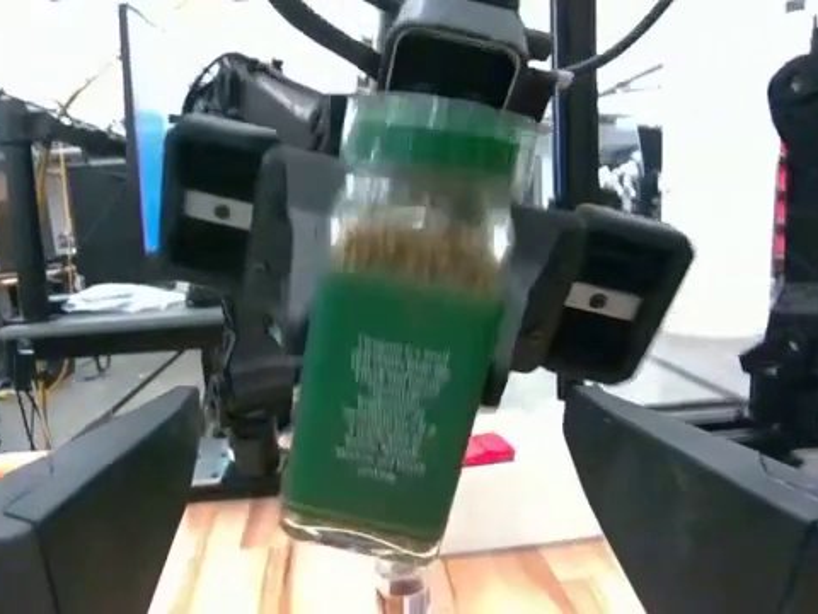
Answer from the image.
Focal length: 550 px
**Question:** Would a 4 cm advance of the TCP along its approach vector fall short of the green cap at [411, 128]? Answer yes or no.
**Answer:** no

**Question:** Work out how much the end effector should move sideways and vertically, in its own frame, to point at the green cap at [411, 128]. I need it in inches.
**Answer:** 0.2 in to the right, 2.0 in up

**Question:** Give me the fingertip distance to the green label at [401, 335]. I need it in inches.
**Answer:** 0.7 in

